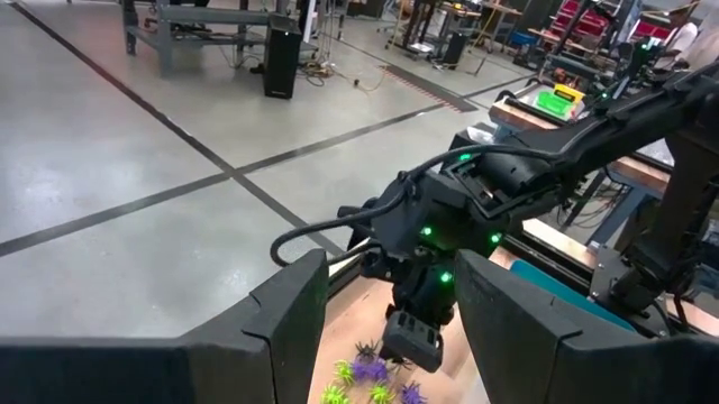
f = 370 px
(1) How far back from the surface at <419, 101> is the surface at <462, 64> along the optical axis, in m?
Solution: 1.76 m
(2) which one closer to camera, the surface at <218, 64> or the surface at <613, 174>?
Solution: the surface at <613, 174>
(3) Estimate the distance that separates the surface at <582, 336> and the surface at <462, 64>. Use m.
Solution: 6.59 m
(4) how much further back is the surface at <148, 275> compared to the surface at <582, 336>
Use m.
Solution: 1.38 m
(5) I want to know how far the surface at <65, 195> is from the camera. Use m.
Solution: 1.68 m
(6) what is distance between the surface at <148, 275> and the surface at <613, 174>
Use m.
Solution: 1.91 m
